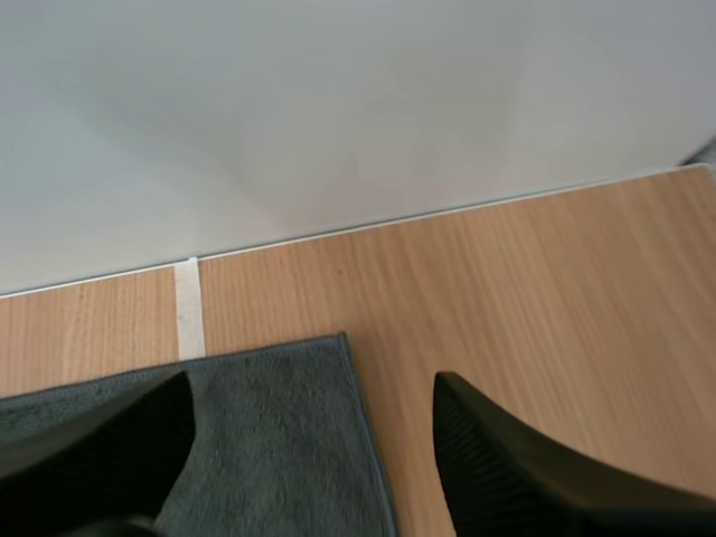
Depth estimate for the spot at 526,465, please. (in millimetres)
The camera is 66 millimetres from the spot at 526,465.
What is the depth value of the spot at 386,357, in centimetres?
Somewhere near 19.3 centimetres.
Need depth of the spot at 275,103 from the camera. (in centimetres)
The spot at 275,103 sits about 11.7 centimetres away.
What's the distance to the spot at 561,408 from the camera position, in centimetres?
Around 18.4 centimetres.
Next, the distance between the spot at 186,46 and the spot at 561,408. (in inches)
Roughly 7.4 inches in a straight line.
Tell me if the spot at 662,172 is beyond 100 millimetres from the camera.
yes
